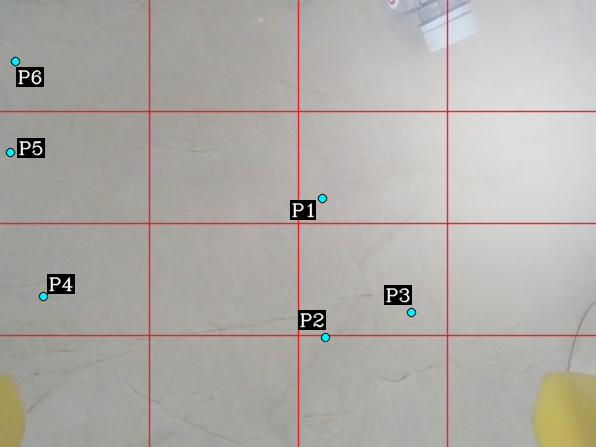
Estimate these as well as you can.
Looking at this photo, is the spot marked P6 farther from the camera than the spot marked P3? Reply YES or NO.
NO

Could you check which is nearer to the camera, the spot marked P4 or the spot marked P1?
The spot marked P4

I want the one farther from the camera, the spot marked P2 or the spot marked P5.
The spot marked P2

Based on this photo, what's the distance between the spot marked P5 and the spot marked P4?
Approx. 5.4 cm

